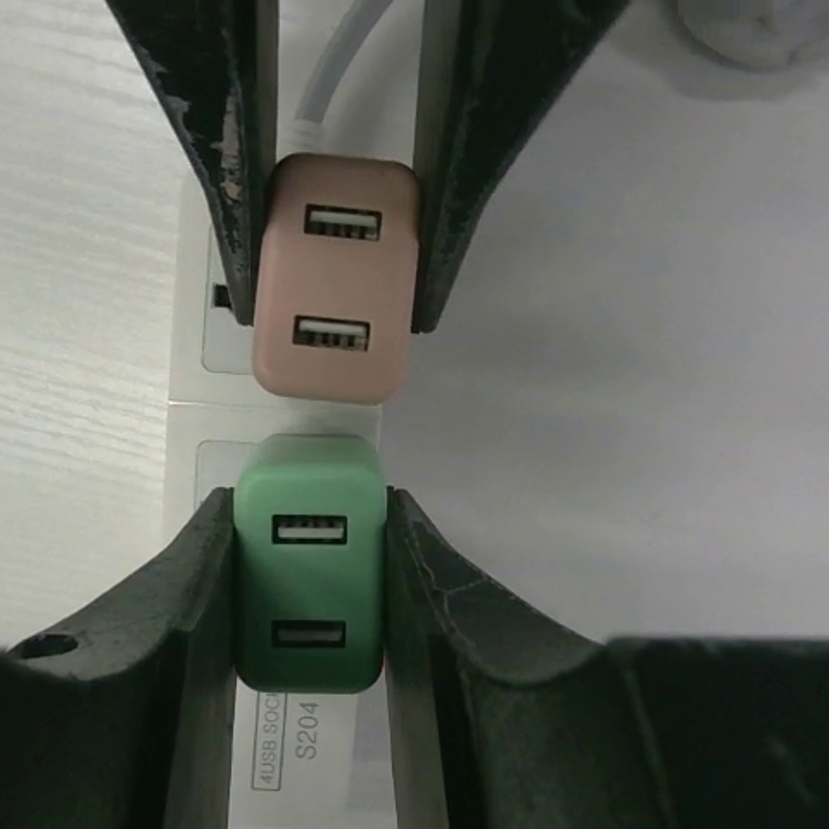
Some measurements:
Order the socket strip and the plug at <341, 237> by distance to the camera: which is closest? plug
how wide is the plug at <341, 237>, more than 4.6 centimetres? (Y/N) N
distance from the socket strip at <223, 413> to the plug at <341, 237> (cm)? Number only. 6.2
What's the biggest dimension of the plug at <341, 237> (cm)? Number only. 3.8
